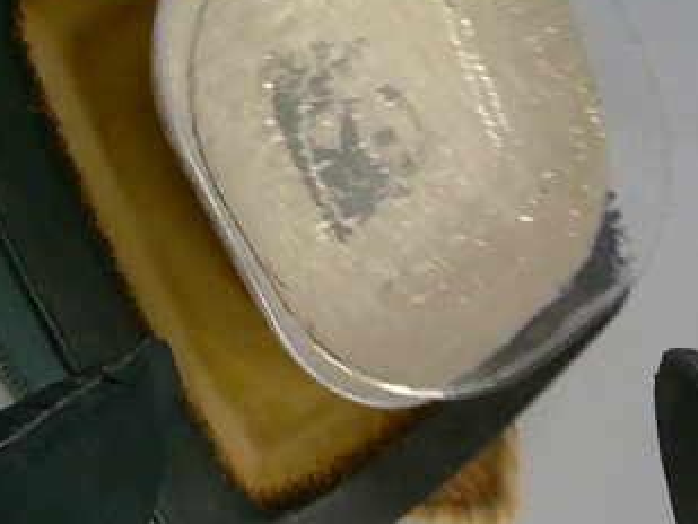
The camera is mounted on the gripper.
how far away is point (x=570, y=387) from the camera in this shot
Roughly is fine.

about 0.40 m

camera to point (x=452, y=276) distance pls
Roughly is fine.

about 0.27 m

camera to point (x=55, y=446) distance pls
Roughly is fine.

about 0.11 m

